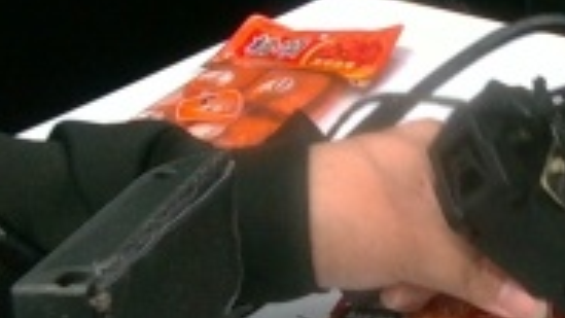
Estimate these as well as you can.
The camera is separated from the point at (x=381, y=189) by 237 millimetres.
In this image, the depth of the point at (x=313, y=251) is roughly 246 millimetres.
Between the point at (x=171, y=189) and the point at (x=267, y=115), the greater distance from the camera belongs to the point at (x=267, y=115).
Along the optical axis, the point at (x=78, y=26) is offset behind the point at (x=347, y=226) by 1039 millimetres.
The camera sees the point at (x=183, y=4) at a depth of 1398 millimetres.
